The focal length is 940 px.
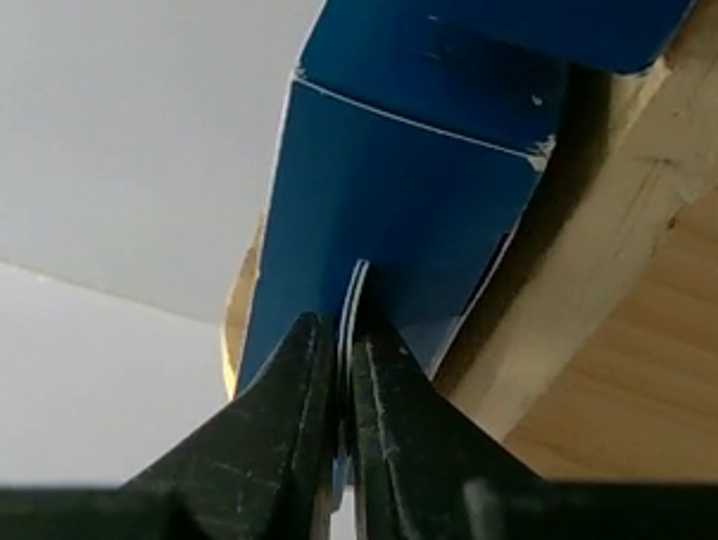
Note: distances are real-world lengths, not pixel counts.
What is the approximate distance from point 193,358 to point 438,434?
26.98 inches

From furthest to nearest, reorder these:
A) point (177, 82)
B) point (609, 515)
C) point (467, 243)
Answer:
1. point (177, 82)
2. point (467, 243)
3. point (609, 515)

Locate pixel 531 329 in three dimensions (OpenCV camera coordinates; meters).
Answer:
(0.028, 0.009, 0.153)

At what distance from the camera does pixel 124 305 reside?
776mm

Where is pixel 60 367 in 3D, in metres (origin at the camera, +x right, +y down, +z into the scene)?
(-0.234, 0.076, 0.736)

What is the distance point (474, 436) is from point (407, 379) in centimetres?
1.9

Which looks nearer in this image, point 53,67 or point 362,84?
point 362,84

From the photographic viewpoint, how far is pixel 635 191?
0.121 metres

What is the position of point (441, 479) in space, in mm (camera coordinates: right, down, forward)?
(7, 18, 83)

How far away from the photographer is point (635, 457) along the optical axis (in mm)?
238

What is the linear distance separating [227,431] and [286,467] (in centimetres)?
1.2

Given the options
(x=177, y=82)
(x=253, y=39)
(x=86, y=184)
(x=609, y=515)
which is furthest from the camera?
(x=86, y=184)

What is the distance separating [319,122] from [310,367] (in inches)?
1.21

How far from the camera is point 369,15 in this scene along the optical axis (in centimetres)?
11.9

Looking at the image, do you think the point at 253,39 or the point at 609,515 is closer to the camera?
the point at 609,515

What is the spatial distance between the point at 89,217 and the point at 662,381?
53.2 centimetres

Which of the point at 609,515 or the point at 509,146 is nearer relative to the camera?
the point at 609,515

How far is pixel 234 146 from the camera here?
1.959ft

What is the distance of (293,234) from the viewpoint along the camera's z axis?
5.39 inches

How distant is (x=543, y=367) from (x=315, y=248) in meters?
0.050

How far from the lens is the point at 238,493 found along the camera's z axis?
80 millimetres

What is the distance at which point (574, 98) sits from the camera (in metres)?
0.126

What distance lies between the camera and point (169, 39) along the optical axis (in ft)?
1.745
